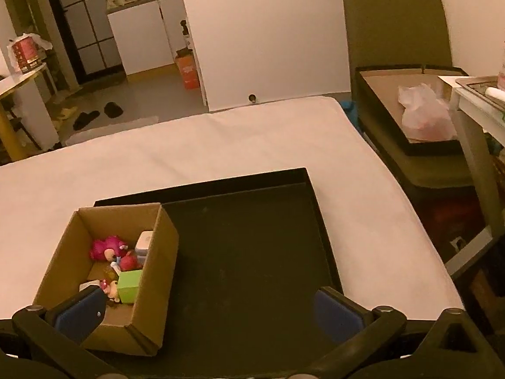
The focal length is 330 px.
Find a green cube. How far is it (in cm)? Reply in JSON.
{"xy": [128, 283], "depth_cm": 41.7}
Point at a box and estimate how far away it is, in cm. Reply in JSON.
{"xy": [130, 329], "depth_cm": 32.8}
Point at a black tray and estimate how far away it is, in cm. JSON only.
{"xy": [256, 257], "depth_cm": 47.0}
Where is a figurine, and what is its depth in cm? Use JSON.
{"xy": [103, 250], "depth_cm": 49.3}
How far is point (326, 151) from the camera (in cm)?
63.3
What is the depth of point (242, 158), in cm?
67.9
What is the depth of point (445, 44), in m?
0.723
